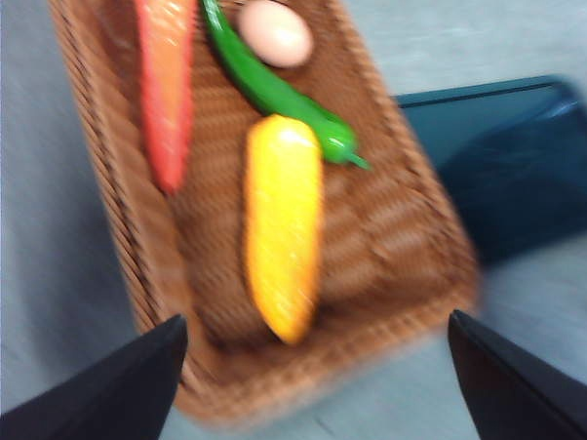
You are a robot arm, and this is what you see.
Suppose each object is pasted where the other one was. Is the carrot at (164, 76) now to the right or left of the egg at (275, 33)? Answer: right
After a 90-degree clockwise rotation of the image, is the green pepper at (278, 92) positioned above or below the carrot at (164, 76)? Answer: below
